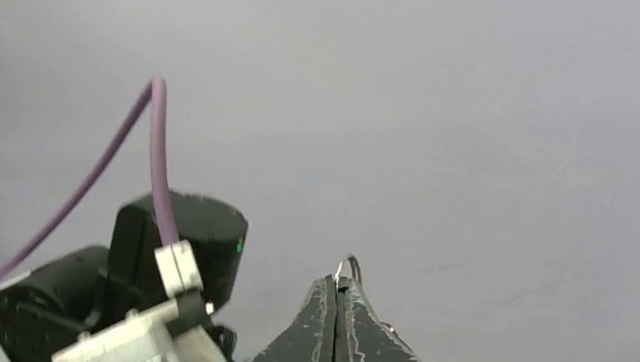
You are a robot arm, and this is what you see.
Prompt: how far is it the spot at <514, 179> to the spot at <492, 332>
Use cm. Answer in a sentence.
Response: That's roughly 22.3 cm.

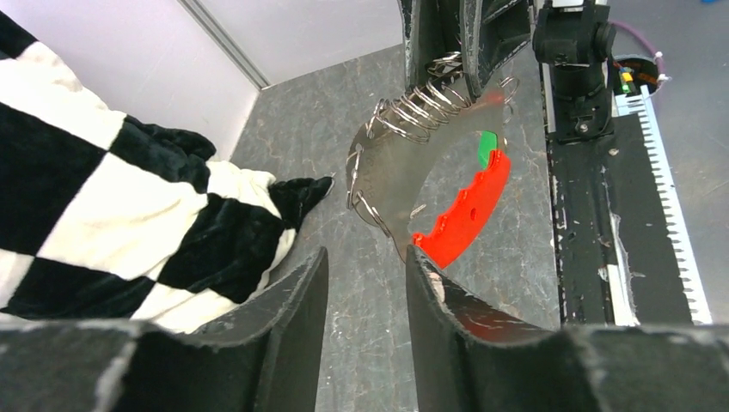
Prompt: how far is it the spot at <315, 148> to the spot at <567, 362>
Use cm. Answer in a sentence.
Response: That's roughly 77.2 cm.

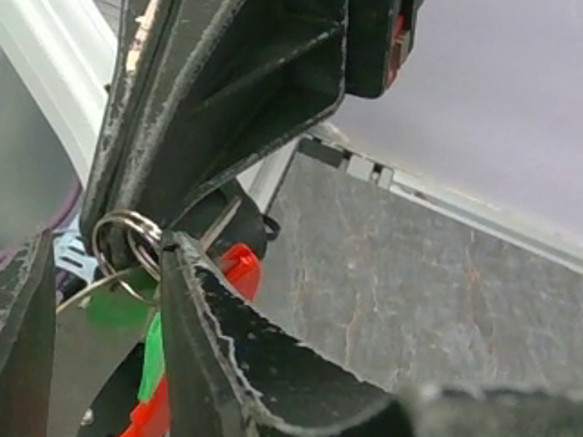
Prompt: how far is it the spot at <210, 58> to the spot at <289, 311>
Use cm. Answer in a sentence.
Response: That's roughly 43.8 cm.

